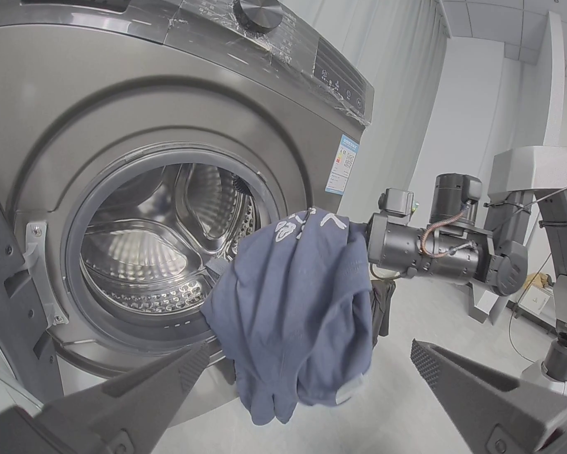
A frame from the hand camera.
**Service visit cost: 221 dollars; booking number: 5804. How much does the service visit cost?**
221 dollars.

**Distance of the drum seen at (158, 242) from the lens, in mm? Say it as you would aloud.**
five hundred twenty-two millimetres

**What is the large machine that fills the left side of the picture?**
A front-loading washing machine.

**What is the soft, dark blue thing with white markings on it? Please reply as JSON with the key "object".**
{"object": "a piece of clothing"}

**Estimate depth: the surface at (120, 118). Use mm. Say it as you would aloud.**
one hundred seventy-one millimetres

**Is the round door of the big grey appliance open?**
Yes, it's open.

